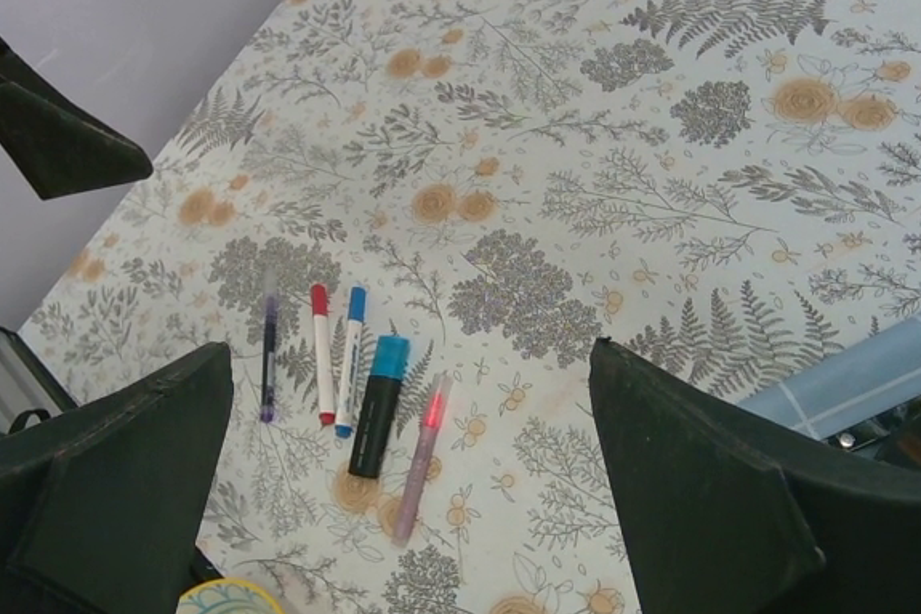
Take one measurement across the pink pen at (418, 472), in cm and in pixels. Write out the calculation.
Real span ≈ 12.1 cm
Endpoints: (398, 546), (445, 374)
Span in the image = √((445 − 398)² + (546 − 374)²) = 178 px
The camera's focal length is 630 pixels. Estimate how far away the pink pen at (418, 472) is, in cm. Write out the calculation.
Distance = focal length × real span / span in the image = 630 × 12.1 / 178 = 42.8 cm
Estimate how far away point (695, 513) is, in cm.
9.3
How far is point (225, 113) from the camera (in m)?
0.723
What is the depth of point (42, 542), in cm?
7.4
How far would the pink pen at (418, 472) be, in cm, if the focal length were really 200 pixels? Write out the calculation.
Distance = focal length × real span / span in the image = 200 × 12.1 / 178 = 13.6 cm
